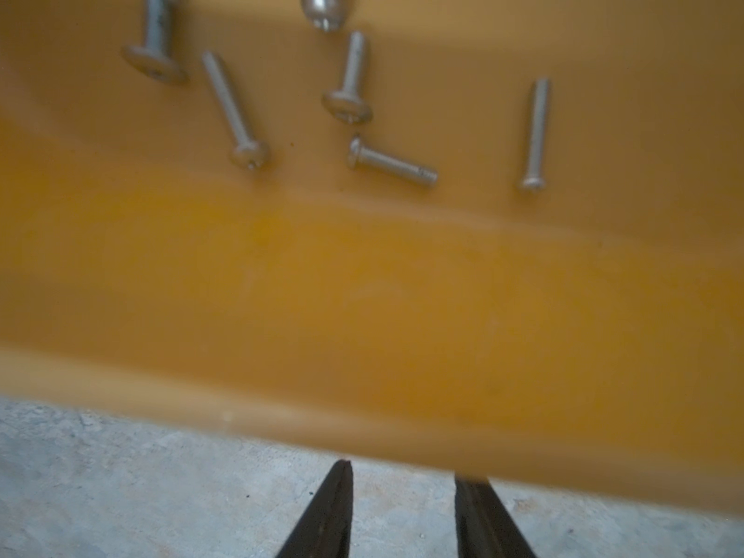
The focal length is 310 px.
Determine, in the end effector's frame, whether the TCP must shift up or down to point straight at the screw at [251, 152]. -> Shift up.
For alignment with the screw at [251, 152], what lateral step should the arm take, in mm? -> Around 40mm to the left.
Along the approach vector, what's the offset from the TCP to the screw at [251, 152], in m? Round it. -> 0.02m more.
